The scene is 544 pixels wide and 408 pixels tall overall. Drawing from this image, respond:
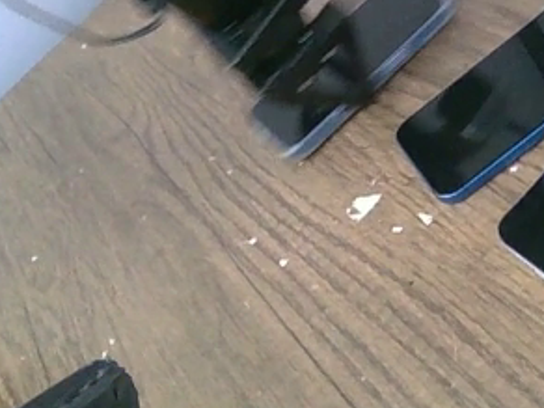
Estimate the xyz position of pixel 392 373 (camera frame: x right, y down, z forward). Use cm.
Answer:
(5.7, 8.0, 34.5)

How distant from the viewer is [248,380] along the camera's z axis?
395 millimetres

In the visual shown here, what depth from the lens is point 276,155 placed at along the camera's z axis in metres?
0.484

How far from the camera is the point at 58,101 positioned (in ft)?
2.351

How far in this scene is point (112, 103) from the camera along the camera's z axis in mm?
654

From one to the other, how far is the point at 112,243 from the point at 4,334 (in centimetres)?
9.9

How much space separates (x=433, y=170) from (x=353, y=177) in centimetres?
5.8

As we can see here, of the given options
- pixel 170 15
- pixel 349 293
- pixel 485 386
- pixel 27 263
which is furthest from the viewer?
pixel 170 15

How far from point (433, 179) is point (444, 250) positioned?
4.1 cm

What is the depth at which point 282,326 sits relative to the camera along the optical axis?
40.1 centimetres

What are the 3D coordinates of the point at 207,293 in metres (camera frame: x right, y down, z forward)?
(-0.036, 0.053, 0.451)

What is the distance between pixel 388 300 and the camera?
368mm

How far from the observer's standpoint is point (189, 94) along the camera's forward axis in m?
0.589

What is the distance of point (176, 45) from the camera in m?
0.647

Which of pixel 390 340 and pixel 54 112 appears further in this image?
pixel 54 112

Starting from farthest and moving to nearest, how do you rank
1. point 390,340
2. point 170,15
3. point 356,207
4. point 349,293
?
point 170,15, point 356,207, point 349,293, point 390,340

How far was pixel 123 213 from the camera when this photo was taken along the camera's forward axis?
55.0 cm

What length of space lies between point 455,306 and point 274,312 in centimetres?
10.9

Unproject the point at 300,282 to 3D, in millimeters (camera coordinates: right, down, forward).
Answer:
(17, 43, 410)

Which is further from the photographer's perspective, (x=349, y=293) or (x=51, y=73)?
(x=51, y=73)

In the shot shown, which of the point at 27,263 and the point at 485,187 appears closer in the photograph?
the point at 485,187

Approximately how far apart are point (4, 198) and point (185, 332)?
29.8cm

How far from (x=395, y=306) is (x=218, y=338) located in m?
0.112
